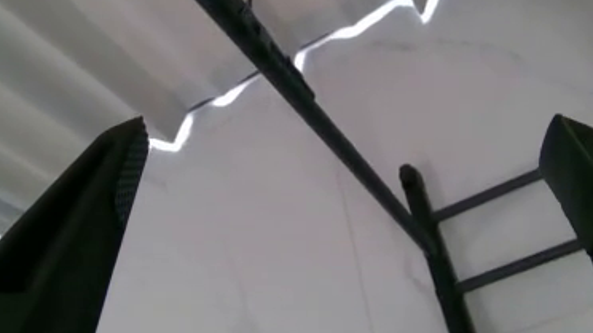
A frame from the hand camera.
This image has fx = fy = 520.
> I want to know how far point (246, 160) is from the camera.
It's roughly 130.7 centimeters from the lens.
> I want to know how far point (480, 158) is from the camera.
It's roughly 96.1 centimeters from the lens.
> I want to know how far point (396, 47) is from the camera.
It's roughly 125.1 centimeters from the lens.
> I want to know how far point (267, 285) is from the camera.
It's roughly 106.5 centimeters from the lens.
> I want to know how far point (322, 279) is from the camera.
It's roughly 100.0 centimeters from the lens.
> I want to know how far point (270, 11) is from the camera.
It's roughly 128.3 centimeters from the lens.
